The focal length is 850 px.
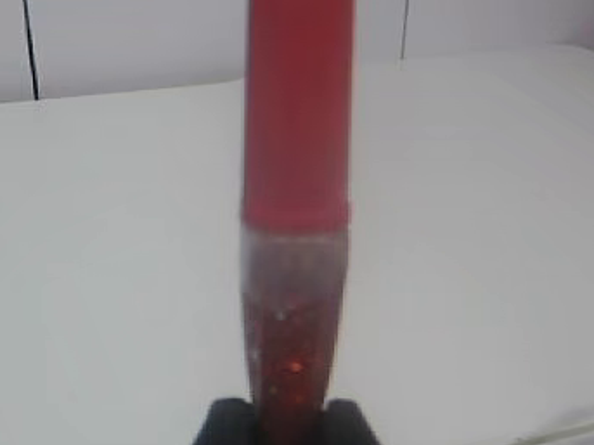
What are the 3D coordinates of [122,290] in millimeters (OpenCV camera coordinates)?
(-105, 40, 505)

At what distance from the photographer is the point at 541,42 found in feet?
3.366

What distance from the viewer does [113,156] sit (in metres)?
0.694

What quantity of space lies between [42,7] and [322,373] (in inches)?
30.21

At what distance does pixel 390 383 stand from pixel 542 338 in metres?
0.098

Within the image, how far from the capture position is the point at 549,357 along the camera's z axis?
1.501 feet

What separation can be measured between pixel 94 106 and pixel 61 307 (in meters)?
0.356

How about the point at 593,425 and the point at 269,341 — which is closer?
the point at 269,341

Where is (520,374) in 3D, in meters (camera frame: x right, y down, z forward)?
(0.115, 0.079, 0.443)

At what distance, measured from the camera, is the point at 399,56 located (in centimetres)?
96.5

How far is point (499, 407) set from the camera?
419mm

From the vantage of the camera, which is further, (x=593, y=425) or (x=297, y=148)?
(x=593, y=425)

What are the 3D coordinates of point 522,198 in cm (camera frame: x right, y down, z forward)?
(16.6, -1.8, 63.7)

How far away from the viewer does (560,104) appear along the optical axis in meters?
0.835

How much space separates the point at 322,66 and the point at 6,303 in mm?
431

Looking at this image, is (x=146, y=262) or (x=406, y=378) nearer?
(x=406, y=378)

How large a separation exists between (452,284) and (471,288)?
0.011 metres

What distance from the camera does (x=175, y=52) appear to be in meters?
0.868

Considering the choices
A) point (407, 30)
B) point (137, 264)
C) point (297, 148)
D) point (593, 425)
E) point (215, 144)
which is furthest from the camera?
point (407, 30)

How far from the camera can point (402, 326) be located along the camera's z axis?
48.1cm

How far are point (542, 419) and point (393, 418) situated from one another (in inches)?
2.78

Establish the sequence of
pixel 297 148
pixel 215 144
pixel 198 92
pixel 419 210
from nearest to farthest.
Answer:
1. pixel 297 148
2. pixel 419 210
3. pixel 215 144
4. pixel 198 92

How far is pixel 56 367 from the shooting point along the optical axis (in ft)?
1.431
